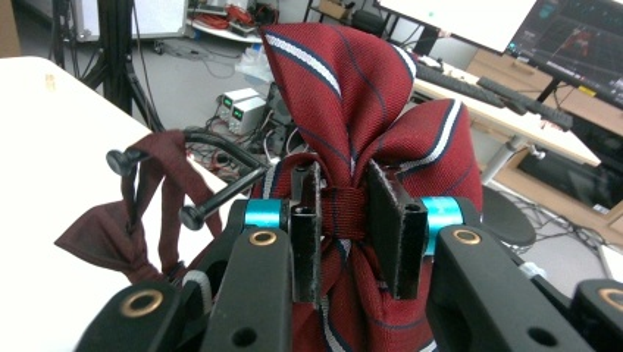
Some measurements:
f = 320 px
Between the dark screen near 581,35 and the spot at pixel 72,154, which is further from where the shot was taken?

Out of the spot at pixel 72,154 and the dark screen near 581,35, the one further from the camera is the dark screen near 581,35.

Is the spot at pixel 21,21 more in the foreground than the spot at pixel 437,65? Answer yes or no.

no

Of the spot at pixel 348,169 and the spot at pixel 105,223, which lies nearer to the camera?

Comparing the spot at pixel 348,169 with the spot at pixel 105,223, the nearer to the camera is the spot at pixel 348,169.

